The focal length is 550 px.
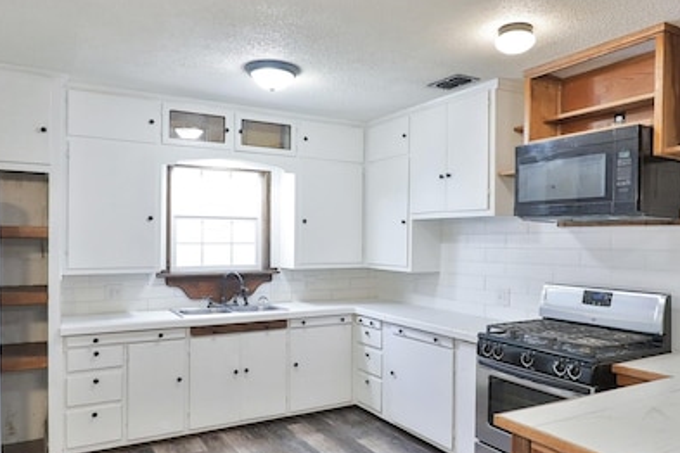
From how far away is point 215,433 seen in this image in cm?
390

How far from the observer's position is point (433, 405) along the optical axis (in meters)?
3.51

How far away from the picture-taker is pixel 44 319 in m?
3.79

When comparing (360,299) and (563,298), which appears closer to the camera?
(563,298)

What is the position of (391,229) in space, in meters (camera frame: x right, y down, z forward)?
(0.42, 0.02, 4.38)

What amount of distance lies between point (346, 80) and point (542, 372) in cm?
205

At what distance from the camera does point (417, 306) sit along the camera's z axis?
4.47 meters

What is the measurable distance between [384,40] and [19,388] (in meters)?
3.23

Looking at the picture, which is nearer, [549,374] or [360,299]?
[549,374]

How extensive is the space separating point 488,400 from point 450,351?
19.4 inches

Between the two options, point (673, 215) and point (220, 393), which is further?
point (220, 393)

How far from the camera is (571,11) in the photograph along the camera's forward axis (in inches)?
93.5

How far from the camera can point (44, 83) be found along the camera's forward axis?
3.48 m

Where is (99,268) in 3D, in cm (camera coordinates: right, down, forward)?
(-158, 28, 373)

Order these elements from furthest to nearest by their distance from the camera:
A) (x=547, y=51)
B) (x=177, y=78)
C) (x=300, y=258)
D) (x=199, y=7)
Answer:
(x=300, y=258), (x=177, y=78), (x=547, y=51), (x=199, y=7)

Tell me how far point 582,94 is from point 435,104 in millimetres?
1038

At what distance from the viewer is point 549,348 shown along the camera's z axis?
2.58 meters

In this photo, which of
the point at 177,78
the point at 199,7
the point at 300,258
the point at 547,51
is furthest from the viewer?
the point at 300,258

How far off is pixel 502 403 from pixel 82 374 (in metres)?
2.54

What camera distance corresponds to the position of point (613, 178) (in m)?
2.58

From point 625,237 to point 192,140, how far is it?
2930 millimetres

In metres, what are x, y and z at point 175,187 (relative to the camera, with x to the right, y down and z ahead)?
(-1.26, -0.30, 4.35)

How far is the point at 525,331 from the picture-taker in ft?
9.56
